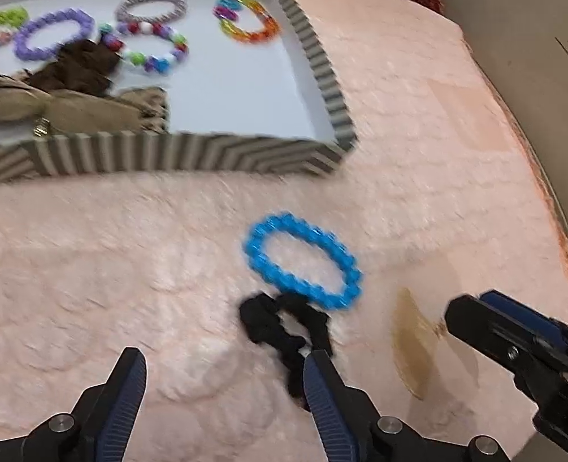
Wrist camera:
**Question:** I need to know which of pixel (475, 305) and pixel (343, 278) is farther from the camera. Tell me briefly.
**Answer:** Of pixel (475, 305) and pixel (343, 278), the one with the larger depth is pixel (343, 278).

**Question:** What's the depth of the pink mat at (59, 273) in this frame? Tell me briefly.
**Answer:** The camera is separated from the pink mat at (59, 273) by 5.7 in.

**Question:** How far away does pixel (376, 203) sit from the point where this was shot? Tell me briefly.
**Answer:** Pixel (376, 203) sits 9.4 in from the camera.

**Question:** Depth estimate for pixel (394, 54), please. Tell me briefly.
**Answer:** Seen from the camera, pixel (394, 54) lies at a depth of 14.1 in.

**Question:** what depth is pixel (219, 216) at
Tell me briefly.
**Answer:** Pixel (219, 216) lies at roughly 7.5 in from the camera.

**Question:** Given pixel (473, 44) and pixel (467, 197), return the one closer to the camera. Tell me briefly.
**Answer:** Looking at pixel (473, 44) and pixel (467, 197), what sits nearer the lens is pixel (467, 197).

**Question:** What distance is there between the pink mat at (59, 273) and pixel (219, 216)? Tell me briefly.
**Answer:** Pixel (219, 216) lies at a distance from the pink mat at (59, 273) of about 3.6 in.

